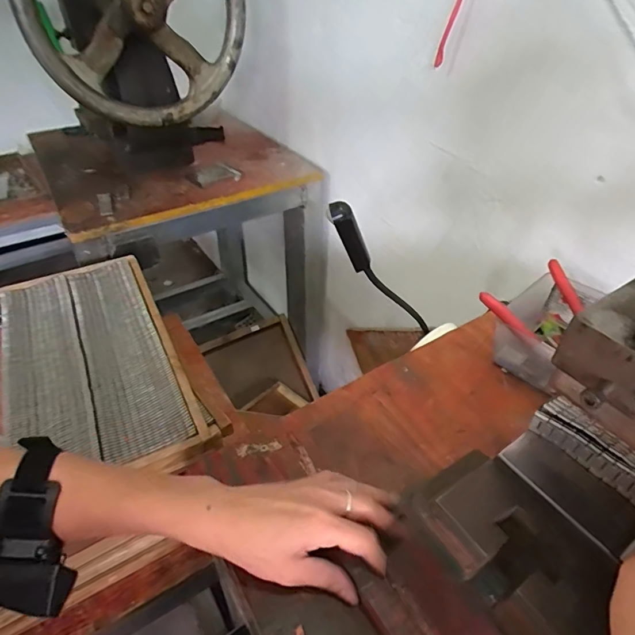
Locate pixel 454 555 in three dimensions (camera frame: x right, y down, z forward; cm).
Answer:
(8.4, 14.7, 27.4)

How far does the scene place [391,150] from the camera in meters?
0.82

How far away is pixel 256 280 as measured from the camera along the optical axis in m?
1.53

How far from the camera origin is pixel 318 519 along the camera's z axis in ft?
1.00

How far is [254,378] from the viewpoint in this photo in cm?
128.0

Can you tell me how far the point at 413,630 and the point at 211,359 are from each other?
99.0 centimetres

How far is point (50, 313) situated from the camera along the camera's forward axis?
2.043ft

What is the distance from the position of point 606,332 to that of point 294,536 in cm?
22.8

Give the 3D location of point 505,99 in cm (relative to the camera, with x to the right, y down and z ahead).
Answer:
(24.9, -28.9, 58.9)

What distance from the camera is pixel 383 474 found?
0.41 metres

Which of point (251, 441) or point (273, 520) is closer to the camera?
point (273, 520)

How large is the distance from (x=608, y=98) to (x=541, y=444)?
417mm

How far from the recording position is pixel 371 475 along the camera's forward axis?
403 mm

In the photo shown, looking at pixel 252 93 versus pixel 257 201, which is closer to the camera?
pixel 257 201

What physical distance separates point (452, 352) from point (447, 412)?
0.10m

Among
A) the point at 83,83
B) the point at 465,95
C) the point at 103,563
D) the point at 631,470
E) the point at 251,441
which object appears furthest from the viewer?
the point at 83,83

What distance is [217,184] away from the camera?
2.783 ft

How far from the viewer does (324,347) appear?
1262mm

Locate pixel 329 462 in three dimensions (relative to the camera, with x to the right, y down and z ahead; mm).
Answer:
(12, 135, 414)

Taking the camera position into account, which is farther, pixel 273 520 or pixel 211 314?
pixel 211 314

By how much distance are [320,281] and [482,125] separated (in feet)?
1.88

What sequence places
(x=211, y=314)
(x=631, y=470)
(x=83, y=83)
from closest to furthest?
(x=631, y=470) → (x=83, y=83) → (x=211, y=314)

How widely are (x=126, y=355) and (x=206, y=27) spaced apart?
662mm
